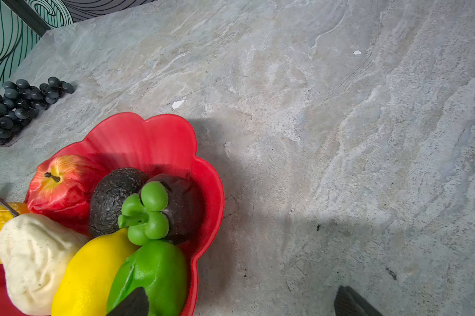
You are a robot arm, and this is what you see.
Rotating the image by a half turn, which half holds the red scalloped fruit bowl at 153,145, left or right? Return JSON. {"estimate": "right"}
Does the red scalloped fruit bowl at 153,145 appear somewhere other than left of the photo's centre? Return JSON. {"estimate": "no"}
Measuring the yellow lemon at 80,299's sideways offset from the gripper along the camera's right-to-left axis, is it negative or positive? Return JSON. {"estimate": "positive"}
